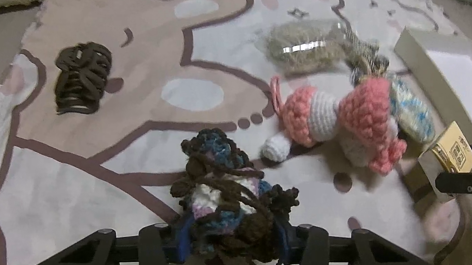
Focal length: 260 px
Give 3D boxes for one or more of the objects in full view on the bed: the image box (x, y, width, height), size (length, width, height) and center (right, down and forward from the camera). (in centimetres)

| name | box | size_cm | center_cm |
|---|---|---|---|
| pink white crocheted doll | [261, 76, 145, 99] | [13.1, 6.2, 8.2] | [9.1, -0.8, 20.5] |

